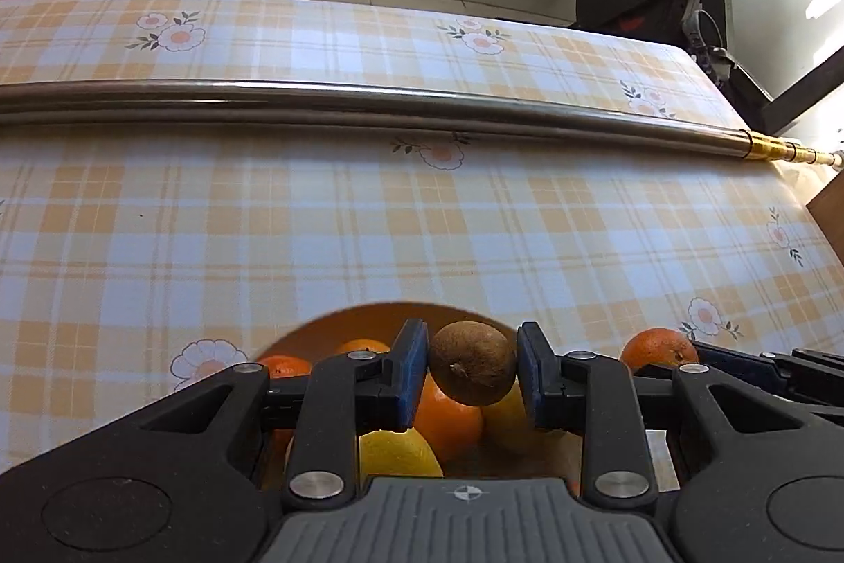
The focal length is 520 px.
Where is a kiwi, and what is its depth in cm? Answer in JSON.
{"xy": [472, 362], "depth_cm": 12.9}
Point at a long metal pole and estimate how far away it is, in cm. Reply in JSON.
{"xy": [91, 99], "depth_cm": 25.6}
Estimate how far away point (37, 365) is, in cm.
17.7
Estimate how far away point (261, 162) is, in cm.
30.0
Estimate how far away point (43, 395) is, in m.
0.170
